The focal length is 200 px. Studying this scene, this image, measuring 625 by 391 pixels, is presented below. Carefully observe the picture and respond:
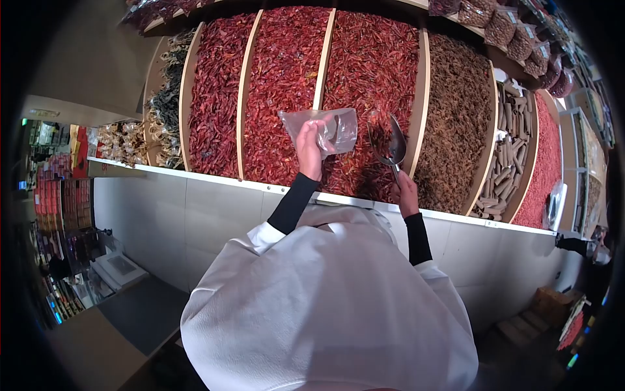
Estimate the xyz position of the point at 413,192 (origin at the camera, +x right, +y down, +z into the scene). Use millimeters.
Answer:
(249, -8, 477)

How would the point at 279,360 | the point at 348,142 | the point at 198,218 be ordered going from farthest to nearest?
the point at 198,218
the point at 348,142
the point at 279,360

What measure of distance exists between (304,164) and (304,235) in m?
0.14

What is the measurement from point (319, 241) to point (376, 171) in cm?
37.8

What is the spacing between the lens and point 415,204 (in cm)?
47.4

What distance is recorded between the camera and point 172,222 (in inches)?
71.48

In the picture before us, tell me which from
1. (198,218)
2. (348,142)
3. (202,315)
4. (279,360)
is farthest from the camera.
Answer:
(198,218)

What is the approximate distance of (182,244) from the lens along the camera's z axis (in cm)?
176.6

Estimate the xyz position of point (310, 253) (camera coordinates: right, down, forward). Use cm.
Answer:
(-1.1, 9.7, 32.3)

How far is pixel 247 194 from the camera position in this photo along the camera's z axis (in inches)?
56.33

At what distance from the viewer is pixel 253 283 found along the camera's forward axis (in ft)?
0.85

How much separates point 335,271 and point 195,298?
213mm

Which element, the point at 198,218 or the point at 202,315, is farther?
the point at 198,218

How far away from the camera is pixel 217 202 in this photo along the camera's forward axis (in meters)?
1.54

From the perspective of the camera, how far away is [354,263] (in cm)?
30.2

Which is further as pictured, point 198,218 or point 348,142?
point 198,218

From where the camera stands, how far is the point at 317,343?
166 mm

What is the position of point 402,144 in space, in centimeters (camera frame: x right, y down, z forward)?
(22.3, -13.2, 48.2)

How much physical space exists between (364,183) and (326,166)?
140 mm

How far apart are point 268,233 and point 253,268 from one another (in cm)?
12.6

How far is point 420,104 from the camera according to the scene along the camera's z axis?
507 millimetres

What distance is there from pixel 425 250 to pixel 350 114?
400mm
